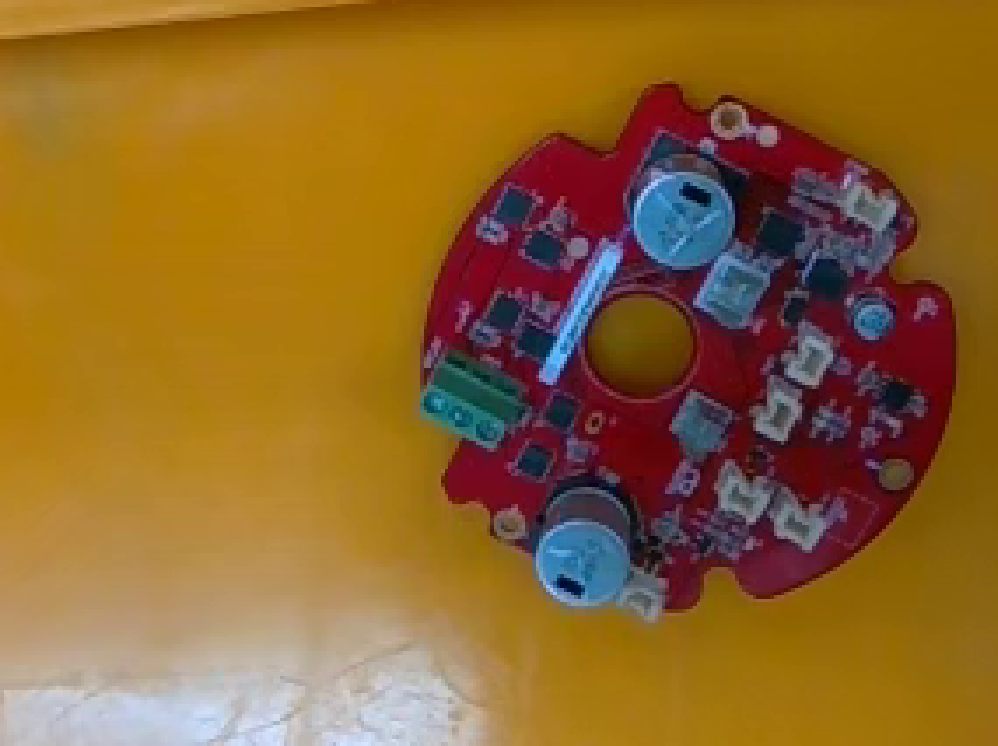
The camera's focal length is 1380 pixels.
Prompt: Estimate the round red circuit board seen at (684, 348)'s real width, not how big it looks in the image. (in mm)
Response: 93 millimetres.

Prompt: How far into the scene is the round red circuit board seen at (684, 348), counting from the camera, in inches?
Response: 9.7 inches.

